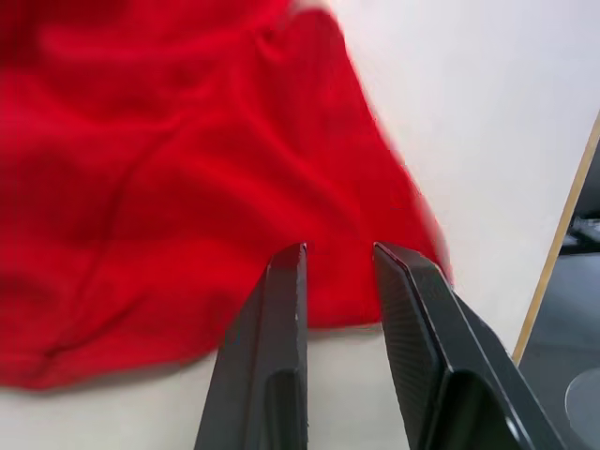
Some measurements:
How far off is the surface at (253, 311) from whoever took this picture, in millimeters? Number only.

68

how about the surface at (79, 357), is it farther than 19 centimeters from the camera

no

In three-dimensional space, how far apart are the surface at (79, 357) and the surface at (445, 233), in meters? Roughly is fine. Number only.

0.13

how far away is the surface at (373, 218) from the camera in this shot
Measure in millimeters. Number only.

127

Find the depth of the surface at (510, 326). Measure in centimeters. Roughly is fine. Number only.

12

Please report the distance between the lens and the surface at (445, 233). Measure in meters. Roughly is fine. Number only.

0.13

